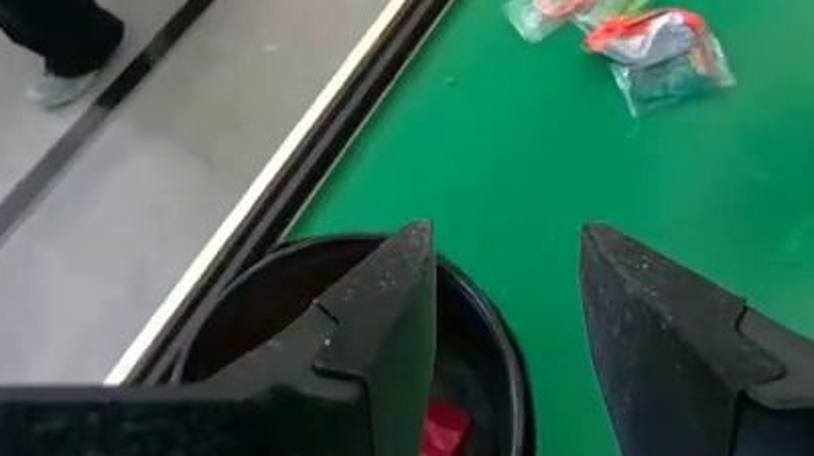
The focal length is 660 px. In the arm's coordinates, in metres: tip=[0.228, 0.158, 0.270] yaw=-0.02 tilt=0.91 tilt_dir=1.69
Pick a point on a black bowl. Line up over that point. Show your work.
Black bowl: pixel (506, 422)
Spot straight below the gripper: (569, 443)
Offset right in the image ≈ -0.022 m
Offset up in the image ≈ -0.002 m
Image right, in the arm's axes = (cos(yaw), sin(yaw)) = (cos(-0.02), sin(-0.02)) = (1.000, -0.020)
Image up, in the arm's axes = (-sin(yaw), cos(yaw)) = (0.020, 1.000)
Move = offset right * image right + offset up * image up = -0.022 * (1.000, -0.020) + (-0.002) * (0.020, 1.000) = (-0.022, -0.002) m
Target = tip + move = (0.228, 0.158) + (-0.022, -0.002) = (0.206, 0.156) m
Distance to move = sqrt((-0.022)^2 + (-0.002)^2) = 0.022 m
Lined up to begin with (within 0.02 m)? 0.022 >= 0.02, so no
